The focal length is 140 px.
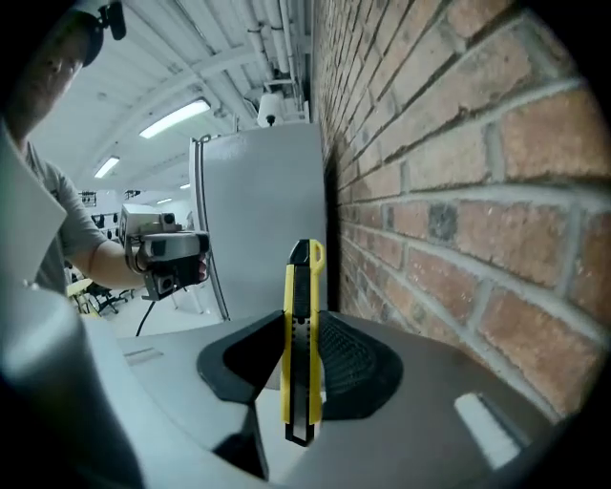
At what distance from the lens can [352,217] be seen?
42.5cm

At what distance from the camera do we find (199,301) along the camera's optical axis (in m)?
1.684

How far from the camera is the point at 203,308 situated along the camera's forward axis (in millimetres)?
1671

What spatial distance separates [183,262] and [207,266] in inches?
1.44

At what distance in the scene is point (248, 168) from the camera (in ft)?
1.598

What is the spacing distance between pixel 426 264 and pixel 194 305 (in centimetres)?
257.2

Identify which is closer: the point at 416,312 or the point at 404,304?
the point at 416,312

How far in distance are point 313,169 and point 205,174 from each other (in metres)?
0.433

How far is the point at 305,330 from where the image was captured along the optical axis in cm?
10.2

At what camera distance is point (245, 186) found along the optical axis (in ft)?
1.646

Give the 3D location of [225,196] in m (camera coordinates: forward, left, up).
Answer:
(0.506, 0.314, 0.182)

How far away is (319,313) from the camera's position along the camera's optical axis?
10.5cm

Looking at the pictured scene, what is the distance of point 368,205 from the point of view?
300mm

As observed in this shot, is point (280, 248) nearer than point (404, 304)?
No

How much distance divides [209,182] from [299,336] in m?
0.630

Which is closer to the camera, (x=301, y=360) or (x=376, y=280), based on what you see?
(x=301, y=360)

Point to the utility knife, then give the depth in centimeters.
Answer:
(302, 337), 10.1 centimeters

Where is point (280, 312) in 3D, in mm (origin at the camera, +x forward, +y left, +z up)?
(103, 20, -53)
